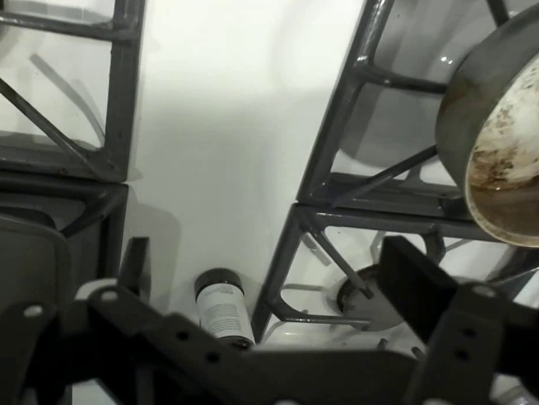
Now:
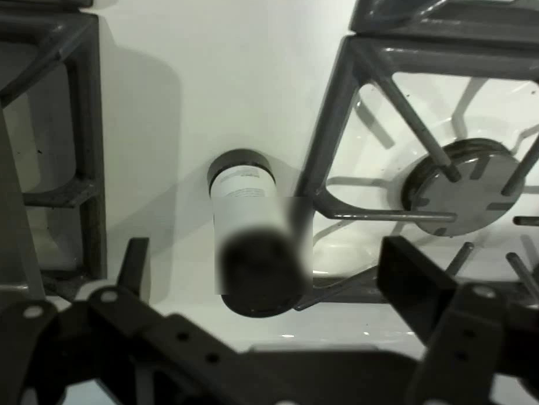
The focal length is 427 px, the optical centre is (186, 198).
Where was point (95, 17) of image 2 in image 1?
[126, 186]
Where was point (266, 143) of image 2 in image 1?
[238, 265]
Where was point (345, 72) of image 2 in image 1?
[293, 225]
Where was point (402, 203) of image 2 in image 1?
[338, 304]
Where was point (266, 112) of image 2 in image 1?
[239, 245]
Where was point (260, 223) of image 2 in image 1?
[233, 335]
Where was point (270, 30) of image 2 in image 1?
[244, 194]
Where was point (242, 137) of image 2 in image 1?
[221, 260]
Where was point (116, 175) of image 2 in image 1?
hidden
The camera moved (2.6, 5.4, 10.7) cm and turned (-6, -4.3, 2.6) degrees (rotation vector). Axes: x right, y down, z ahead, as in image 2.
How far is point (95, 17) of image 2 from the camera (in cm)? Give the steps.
In image 1: (126, 186)
Lens distortion: small
Without the rotation = (126, 186) rotated by (6, 4.3, -2.6) degrees = (157, 143)
Shift in y = 143 − 17 = 126 px
Pixels from centre = 143 − 198 = -55 px
Depth = (focal length × move down − pixels from centre × move ahead) ÷ shift = (427 × 5.4 − (-55) × 10.7) ÷ 126 = (2305.8 − (-588.5)) ÷ 126 = 2894.3 ÷ 126 = 23.0 cm
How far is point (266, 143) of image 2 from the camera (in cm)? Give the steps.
In image 1: (238, 265)
Lens distortion: small
Without the rotation = (238, 265) rotated by (6, 4.3, -2.6) degrees = (272, 217)
Shift in y = 217 − 143 = 74 px
Pixels from centre = 217 − 198 = 19 px
Depth = (focal length × move down − pixels from centre × move ahead) ÷ shift = (427 × 5.4 − 19 × 10.7) ÷ 74 = (2305.8 − 203.3) ÷ 74 = 2102.5 ÷ 74 = 28.4 cm
